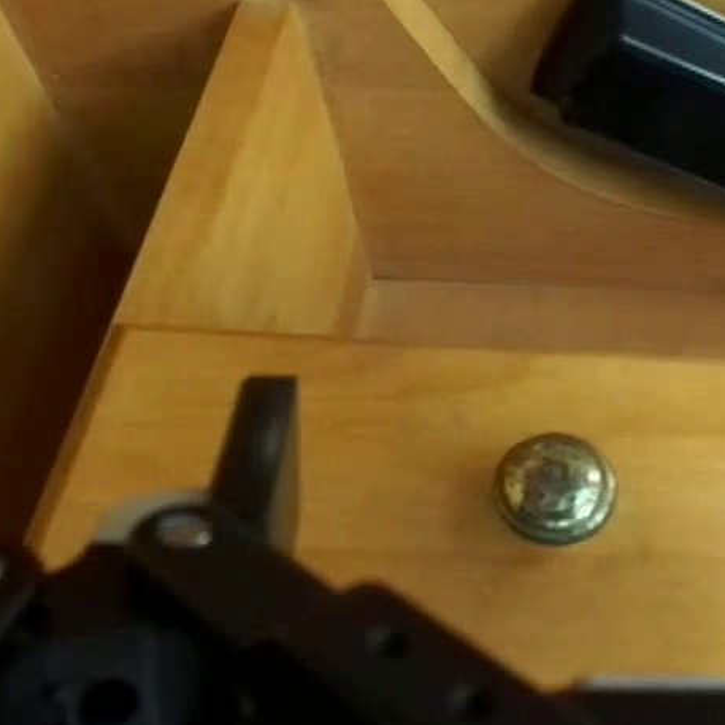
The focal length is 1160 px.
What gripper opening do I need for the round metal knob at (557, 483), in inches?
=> 0.9 inches
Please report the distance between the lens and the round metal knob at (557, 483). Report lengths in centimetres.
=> 20.7 centimetres
